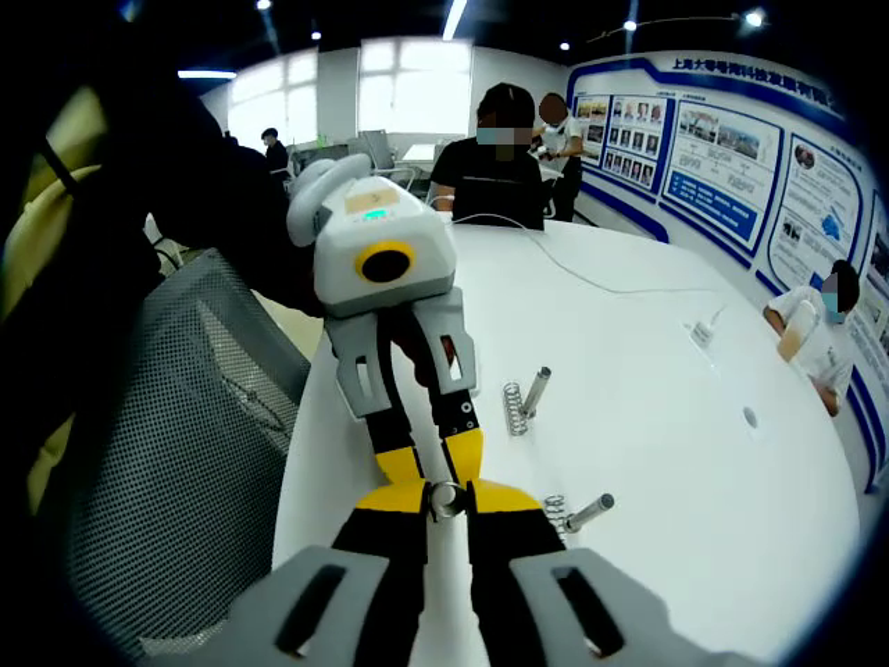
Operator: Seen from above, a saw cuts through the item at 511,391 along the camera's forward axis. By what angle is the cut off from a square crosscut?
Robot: 90 degrees
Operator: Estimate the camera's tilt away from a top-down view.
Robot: 50 degrees
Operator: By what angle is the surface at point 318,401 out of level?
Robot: 0 degrees
